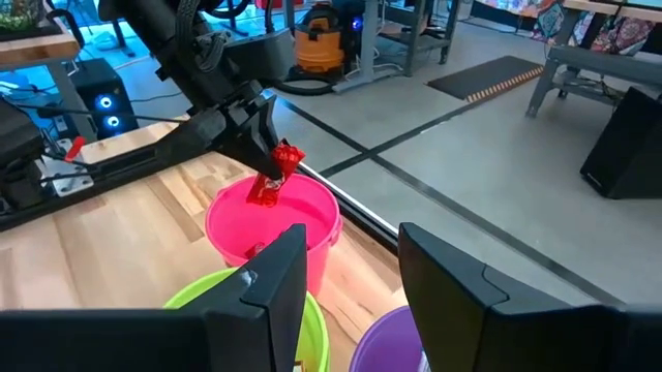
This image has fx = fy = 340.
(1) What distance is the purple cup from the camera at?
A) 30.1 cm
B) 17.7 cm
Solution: A
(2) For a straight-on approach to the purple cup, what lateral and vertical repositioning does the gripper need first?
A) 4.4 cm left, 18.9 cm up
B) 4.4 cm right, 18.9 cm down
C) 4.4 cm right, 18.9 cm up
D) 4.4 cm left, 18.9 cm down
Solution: B
